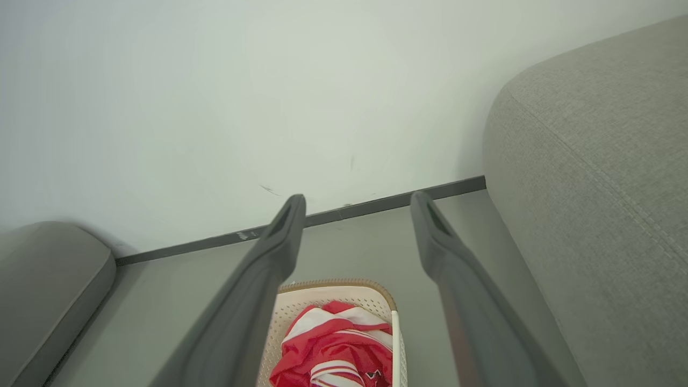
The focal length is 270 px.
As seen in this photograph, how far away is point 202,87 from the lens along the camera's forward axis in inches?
22.30

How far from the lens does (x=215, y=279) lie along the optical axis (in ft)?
2.671

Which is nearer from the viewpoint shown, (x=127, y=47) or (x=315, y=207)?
(x=127, y=47)

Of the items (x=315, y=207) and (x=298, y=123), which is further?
(x=315, y=207)

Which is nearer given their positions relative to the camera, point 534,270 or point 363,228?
point 534,270

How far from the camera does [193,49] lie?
20.21 inches

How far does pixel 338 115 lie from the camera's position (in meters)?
0.586

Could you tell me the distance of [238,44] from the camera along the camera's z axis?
502 millimetres

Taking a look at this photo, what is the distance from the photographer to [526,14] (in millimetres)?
429

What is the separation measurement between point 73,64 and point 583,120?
906 millimetres

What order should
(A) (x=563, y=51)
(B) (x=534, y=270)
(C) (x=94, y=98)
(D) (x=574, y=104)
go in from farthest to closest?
(C) (x=94, y=98)
(A) (x=563, y=51)
(B) (x=534, y=270)
(D) (x=574, y=104)

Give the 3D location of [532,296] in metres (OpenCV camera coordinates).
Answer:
(0.337, 0.189, 0.462)

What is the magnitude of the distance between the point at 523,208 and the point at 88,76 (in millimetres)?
887

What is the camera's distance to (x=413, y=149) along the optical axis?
0.628 metres

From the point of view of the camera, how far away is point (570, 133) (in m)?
0.275

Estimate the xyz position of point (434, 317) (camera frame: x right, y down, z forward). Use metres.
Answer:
(0.176, 0.248, 0.511)

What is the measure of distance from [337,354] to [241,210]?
544 millimetres

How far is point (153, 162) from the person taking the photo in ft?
2.356

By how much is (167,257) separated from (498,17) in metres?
1.240

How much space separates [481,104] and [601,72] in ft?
0.819

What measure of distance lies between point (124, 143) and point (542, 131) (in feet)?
2.952

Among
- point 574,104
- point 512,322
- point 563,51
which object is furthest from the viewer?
point 563,51

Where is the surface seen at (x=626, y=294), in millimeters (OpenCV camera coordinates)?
(224, 82, 198)
